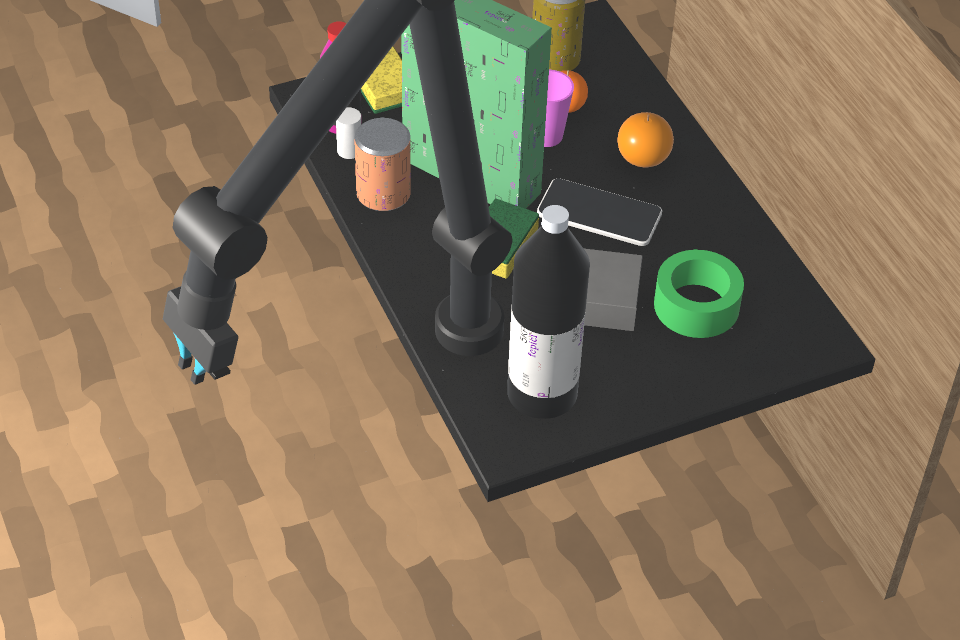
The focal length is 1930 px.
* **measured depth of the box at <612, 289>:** 8.1 feet
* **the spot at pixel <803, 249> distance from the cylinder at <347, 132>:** 2.3 feet
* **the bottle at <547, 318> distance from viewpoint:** 7.4 feet
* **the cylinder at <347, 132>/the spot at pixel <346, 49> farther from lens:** The cylinder at <347, 132>
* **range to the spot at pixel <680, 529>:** 9.9 feet
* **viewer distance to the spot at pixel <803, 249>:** 9.4 feet
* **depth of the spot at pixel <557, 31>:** 9.0 feet
